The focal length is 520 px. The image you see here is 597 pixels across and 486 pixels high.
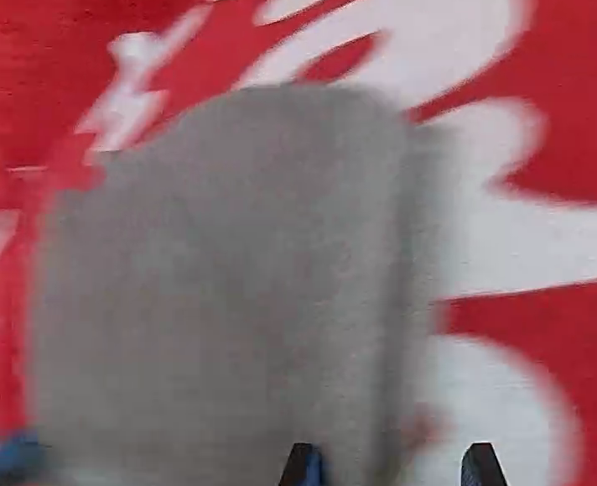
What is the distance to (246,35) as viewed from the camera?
0.28 meters

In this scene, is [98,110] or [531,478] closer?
[531,478]

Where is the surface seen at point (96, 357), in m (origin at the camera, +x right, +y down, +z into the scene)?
(-0.103, 0.053, 0.242)

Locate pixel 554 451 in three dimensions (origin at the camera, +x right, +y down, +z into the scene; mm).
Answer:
(76, 62, 133)

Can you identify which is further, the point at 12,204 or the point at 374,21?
the point at 12,204

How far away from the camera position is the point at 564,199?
0.482 feet

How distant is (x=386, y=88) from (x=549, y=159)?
77 mm

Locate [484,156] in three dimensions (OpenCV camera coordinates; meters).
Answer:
(0.062, -0.031, 0.169)

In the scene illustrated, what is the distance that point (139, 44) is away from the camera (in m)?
0.35

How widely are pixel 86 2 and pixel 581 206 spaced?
30.4cm

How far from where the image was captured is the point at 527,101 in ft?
0.53

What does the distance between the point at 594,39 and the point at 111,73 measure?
34.0cm

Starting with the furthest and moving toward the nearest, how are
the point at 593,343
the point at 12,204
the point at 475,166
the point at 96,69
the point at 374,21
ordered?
the point at 12,204 > the point at 96,69 > the point at 374,21 > the point at 475,166 > the point at 593,343

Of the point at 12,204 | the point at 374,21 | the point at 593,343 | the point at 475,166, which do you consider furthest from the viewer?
the point at 12,204

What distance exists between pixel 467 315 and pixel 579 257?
1.65 inches

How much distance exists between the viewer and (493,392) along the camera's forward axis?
0.493 ft

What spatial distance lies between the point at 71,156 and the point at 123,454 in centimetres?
31.4

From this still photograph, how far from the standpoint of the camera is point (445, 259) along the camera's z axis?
0.17 meters

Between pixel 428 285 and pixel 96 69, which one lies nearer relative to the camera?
pixel 428 285

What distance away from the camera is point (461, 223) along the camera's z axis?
170 mm

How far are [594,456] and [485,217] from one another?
0.278 feet

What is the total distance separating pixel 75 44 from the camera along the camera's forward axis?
32.6 centimetres

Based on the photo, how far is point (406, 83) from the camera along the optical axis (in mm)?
197
